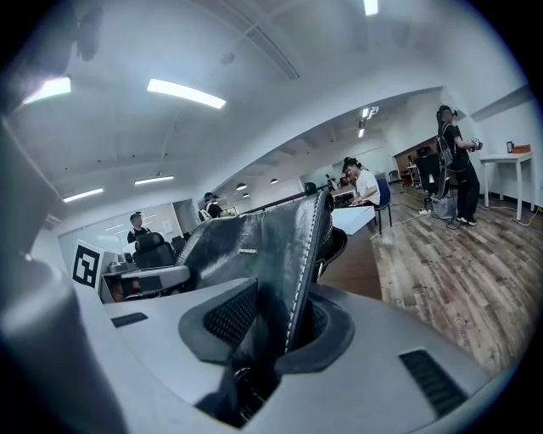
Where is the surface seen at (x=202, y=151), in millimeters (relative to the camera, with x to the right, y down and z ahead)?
(-2463, -2261, 4013)

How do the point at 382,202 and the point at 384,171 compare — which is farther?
the point at 384,171

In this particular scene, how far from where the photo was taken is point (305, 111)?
6.943 feet

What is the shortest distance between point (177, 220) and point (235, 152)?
11.331ft

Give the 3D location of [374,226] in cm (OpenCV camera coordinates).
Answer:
(201.2, 24.5, 208.8)

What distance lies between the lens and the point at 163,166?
12.106 ft

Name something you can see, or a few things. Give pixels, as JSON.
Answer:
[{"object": "backpack", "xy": [254, 255]}]

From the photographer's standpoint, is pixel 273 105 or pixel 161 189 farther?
pixel 161 189

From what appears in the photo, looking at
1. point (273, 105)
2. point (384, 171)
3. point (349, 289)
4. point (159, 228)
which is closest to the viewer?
point (349, 289)

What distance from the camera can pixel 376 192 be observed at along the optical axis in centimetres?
166.4

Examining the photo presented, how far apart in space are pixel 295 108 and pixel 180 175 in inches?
194.55

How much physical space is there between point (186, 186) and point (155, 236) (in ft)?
14.81

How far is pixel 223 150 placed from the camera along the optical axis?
3.51m

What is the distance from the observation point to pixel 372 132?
4.13 m

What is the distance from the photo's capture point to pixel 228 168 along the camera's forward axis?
3.58 m

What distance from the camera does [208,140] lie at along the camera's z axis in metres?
3.59

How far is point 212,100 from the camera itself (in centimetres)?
147.3

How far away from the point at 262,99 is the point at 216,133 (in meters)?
1.84
